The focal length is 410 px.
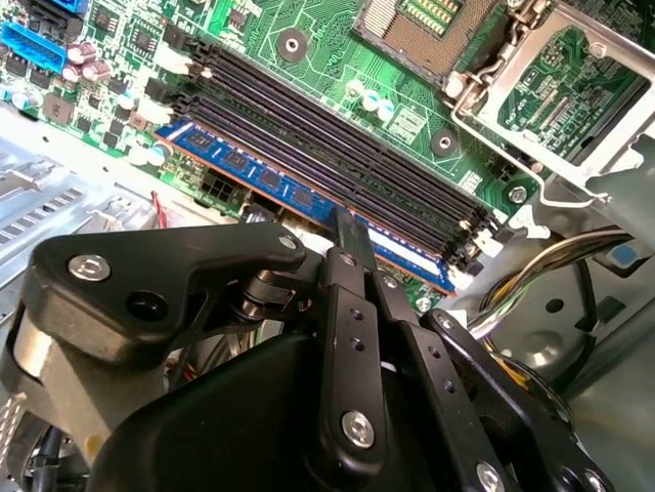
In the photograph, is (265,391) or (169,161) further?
(169,161)

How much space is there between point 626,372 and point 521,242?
0.10 m

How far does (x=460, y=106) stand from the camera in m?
0.17

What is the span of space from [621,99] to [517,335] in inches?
5.35

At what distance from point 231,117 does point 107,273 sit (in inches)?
4.49

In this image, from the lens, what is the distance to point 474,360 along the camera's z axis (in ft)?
0.35

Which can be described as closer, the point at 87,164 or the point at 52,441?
the point at 52,441

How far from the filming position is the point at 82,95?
17.0 cm

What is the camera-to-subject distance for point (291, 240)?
118mm

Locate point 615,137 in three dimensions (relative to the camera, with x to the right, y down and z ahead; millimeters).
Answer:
(109, -41, 152)

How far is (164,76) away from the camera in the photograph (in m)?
0.16

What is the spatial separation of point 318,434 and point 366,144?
0.442 feet

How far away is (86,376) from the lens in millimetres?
63

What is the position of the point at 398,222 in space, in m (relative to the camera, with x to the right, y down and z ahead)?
(0.034, -0.010, 0.189)

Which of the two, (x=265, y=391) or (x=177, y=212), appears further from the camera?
(x=177, y=212)

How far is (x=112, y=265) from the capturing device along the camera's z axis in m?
0.07

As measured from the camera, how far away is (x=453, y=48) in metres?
0.16
